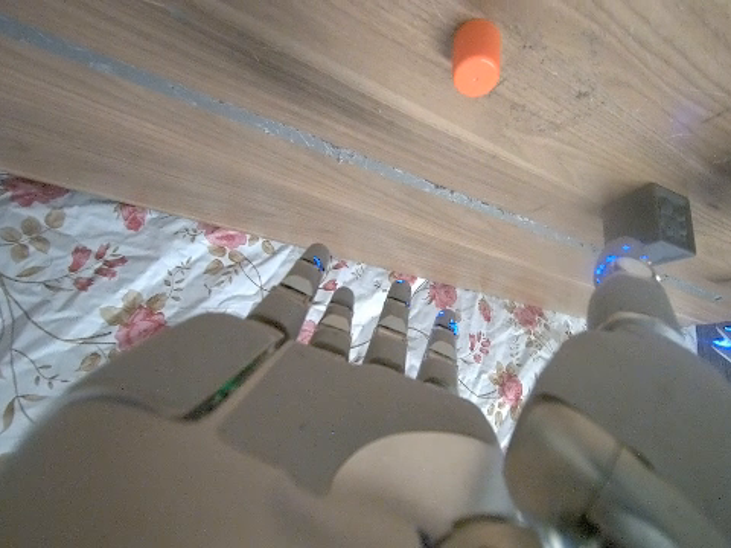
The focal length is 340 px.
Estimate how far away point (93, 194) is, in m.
0.412
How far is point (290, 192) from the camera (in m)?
0.372
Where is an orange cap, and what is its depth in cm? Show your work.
Position in the image: (477, 35)
Endpoints: (453, 58), (498, 58)
Size in pixels = 498 - 453 = 45 px
Physical size ≈ 2.4 cm
Distance from the camera = focal length · physical size / size in pixels = 340 · 2.4 / 45 = 18.1 cm
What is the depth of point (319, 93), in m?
0.241
